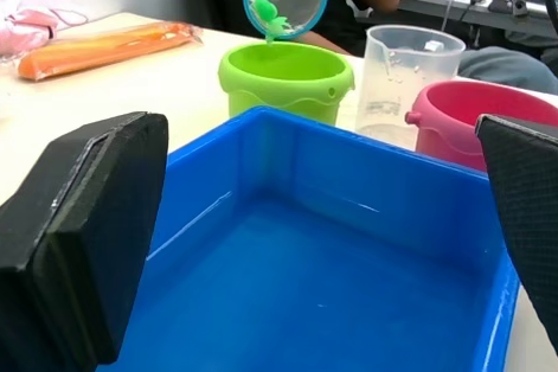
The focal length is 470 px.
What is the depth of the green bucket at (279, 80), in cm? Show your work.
True size ≈ 11.9 cm
Endpoints: (218, 76), (352, 86)
Apparent size = √((352 - 218)² + (86 - 76)²) = 134 px
Depth = focal length · true size / apparent size = 470 · 11.9 / 134 = 41.7 cm
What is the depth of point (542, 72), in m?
0.932
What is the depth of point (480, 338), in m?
0.194
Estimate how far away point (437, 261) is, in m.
0.314
